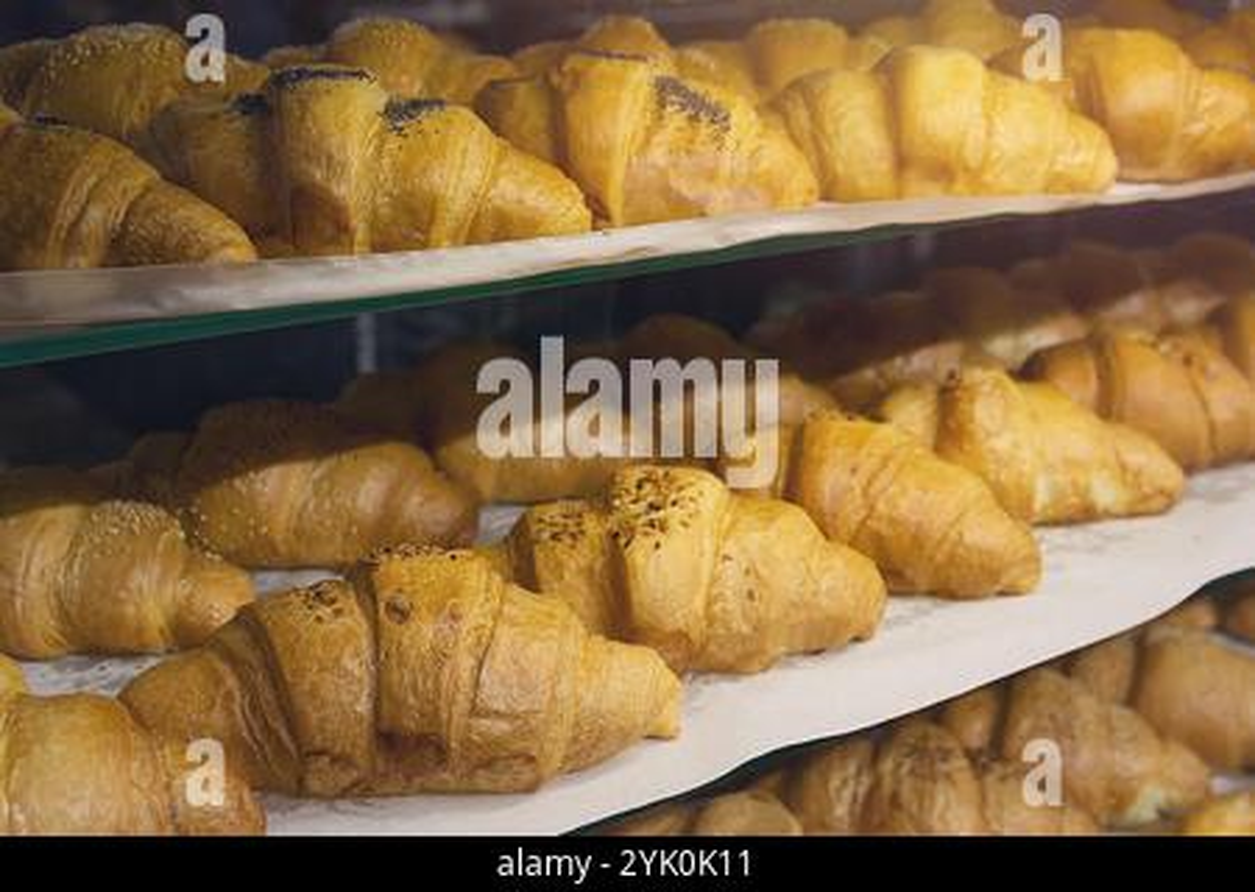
**Figure out the length of the croissant at x=408, y=684.
(a) 0.068 m
(b) 0.140 m**
(b) 0.140 m

**how wide the croissant at x=408, y=684 is?
(a) 0.061 m
(b) 0.129 m**
(a) 0.061 m

